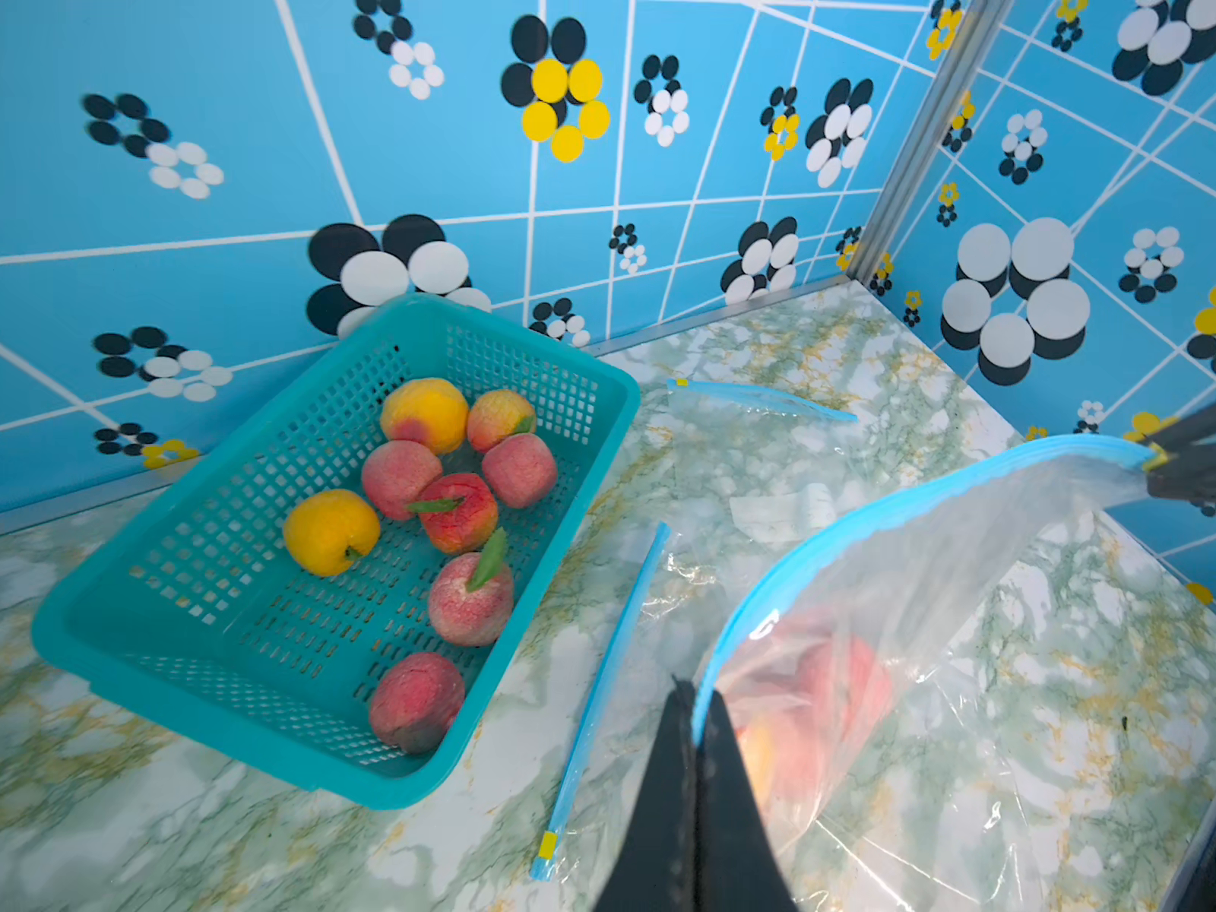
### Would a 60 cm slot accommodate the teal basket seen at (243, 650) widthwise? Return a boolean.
true

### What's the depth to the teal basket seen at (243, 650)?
39.4 cm

